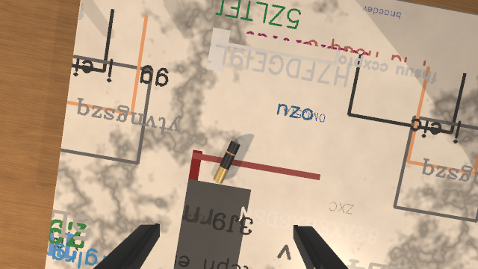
(1) Should you shift left or right to be lined up with the spot at pixel (299, 150)?
Solution: Right, I think.
(2) What's the distance between the gripper's fingertips and the battery (inches)?
Solution: I estimate 6.3 inches.
(3) How far away is the spot at pixel (251, 223) from the hand's fingertips (inches)?
Solution: The gap is 7.2 inches.
(4) How far sideways must you move the gripper to be aligned with the spot at pixel (142, 170) (inches)?
Solution: It comes to 3.7 inches to the left.
(5) Please tell me how far I should go up or down in the gripper's frame to center on the spot at pixel (299, 150). (Unit: inches)
Solution: Target offset 0.5 inches up.
